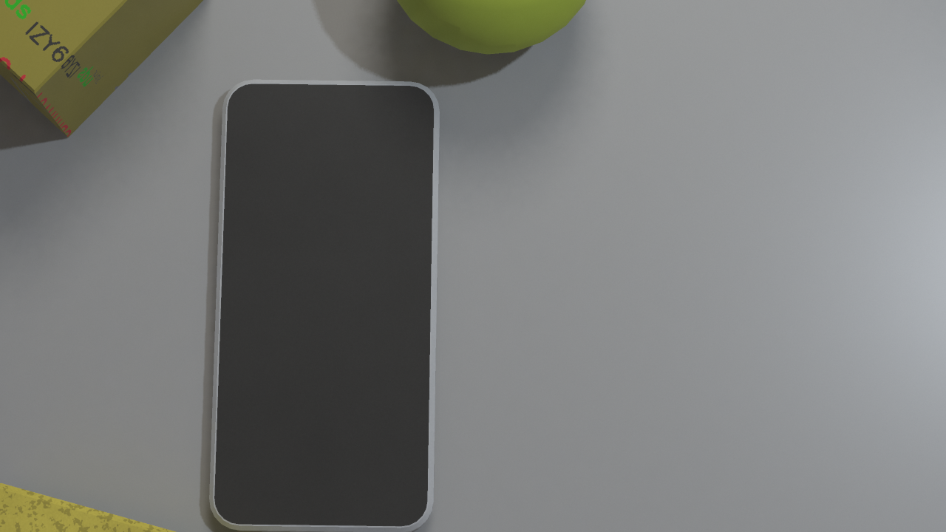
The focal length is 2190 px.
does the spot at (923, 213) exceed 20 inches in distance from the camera yes
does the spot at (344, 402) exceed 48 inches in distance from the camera no
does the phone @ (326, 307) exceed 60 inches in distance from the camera no
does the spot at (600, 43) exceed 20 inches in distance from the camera yes
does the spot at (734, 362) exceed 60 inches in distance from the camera no
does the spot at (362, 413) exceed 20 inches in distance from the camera yes
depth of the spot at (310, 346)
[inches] 30.1
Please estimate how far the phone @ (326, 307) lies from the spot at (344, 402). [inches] 1.3
